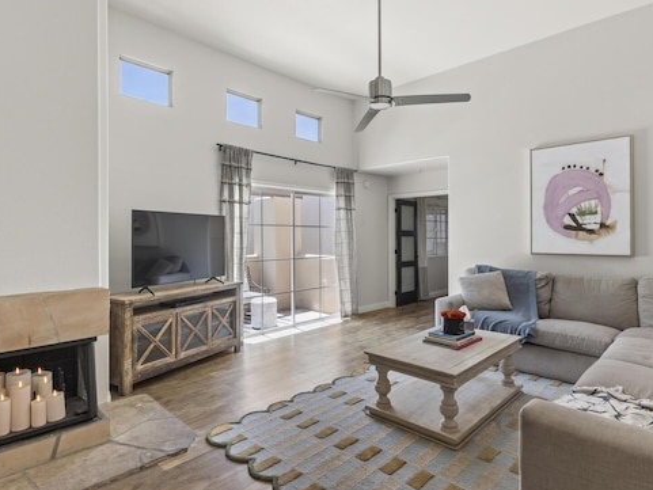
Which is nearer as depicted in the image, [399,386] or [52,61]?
[52,61]

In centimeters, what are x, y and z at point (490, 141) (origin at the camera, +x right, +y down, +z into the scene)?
(201, -127, 461)

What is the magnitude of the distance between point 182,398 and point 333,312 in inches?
124

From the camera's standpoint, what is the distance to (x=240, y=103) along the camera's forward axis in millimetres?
4690

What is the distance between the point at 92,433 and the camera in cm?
232

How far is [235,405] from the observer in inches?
114

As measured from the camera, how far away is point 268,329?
499 cm

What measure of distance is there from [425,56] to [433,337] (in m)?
3.47

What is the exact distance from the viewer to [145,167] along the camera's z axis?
3.79m

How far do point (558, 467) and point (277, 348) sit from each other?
3.33 m

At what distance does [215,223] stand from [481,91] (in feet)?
11.9

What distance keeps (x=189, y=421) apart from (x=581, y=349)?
3156mm

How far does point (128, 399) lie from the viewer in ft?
9.66

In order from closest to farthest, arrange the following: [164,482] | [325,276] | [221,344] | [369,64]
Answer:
[164,482], [221,344], [369,64], [325,276]

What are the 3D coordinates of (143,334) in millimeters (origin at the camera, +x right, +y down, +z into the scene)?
(-1585, 770, 3219)

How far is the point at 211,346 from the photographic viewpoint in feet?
12.6

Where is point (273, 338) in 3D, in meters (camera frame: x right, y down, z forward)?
(-0.67, 1.18, 4.75)

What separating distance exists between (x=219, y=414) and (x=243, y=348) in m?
1.59

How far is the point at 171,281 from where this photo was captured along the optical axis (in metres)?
3.65

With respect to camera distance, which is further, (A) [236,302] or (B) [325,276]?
(B) [325,276]

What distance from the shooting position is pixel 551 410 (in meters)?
1.39

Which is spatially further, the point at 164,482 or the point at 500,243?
the point at 500,243

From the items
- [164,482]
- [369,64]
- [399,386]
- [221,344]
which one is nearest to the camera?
[164,482]
